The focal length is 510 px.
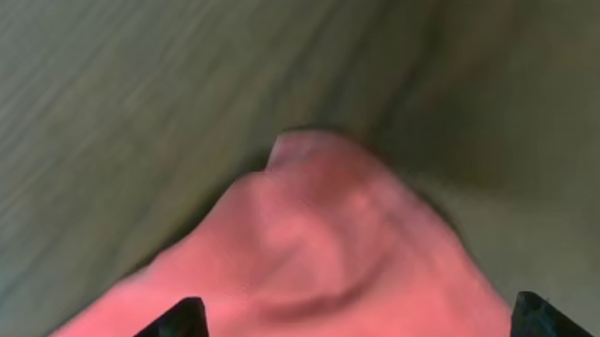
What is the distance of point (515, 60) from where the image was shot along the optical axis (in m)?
0.174

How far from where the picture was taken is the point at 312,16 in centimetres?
20.5

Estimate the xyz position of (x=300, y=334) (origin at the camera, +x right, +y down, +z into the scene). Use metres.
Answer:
(0.001, 0.063, 0.197)

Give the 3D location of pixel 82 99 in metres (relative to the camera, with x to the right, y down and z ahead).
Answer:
(-0.099, -0.032, 0.245)

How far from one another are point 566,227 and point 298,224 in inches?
3.82

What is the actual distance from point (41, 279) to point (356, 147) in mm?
157

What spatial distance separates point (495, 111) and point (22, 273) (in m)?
0.219

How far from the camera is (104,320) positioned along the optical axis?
0.756ft

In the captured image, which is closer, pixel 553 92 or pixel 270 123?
pixel 553 92

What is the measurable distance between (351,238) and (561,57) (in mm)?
100

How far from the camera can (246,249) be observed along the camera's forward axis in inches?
8.18

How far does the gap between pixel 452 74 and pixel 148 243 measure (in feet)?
0.469

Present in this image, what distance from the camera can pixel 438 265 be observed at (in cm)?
17.9

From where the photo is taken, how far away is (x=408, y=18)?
0.190 m

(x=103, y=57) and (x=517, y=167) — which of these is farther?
(x=103, y=57)

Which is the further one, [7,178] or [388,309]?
[7,178]

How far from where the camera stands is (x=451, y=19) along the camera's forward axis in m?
0.184

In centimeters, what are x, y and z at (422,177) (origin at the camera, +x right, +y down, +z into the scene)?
(4.5, 0.3, 18.4)

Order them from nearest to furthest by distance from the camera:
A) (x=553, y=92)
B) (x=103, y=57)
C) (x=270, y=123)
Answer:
(x=553, y=92), (x=270, y=123), (x=103, y=57)

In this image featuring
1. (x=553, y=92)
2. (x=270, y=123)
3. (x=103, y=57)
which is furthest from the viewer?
(x=103, y=57)

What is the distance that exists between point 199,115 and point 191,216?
42 mm

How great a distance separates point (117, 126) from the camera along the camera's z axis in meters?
0.237

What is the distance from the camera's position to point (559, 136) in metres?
0.167
